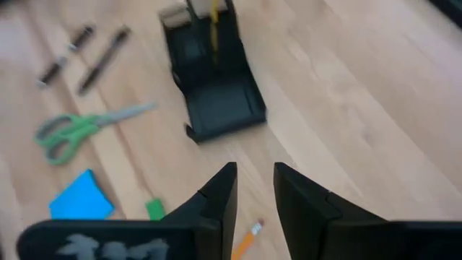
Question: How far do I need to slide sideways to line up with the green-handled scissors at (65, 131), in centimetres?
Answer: About 26.9 centimetres to the left.

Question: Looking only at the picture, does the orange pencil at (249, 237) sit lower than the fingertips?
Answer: Yes.

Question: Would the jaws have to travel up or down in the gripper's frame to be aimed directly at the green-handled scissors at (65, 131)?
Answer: Move down.

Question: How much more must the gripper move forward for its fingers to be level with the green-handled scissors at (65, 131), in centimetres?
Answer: Still 23.8 centimetres.

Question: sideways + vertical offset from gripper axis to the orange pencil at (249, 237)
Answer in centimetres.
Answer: Move the gripper 1.1 centimetres to the right and 17.5 centimetres down.

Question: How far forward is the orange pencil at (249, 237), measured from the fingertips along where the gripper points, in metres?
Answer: The orange pencil at (249, 237) is 0.133 metres ahead.

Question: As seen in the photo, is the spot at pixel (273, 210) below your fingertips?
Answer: Yes.

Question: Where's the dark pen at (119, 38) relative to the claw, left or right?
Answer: Left for the dark pen at (119, 38).

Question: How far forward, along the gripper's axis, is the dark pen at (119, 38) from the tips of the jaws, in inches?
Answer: Something like 12.9 inches.

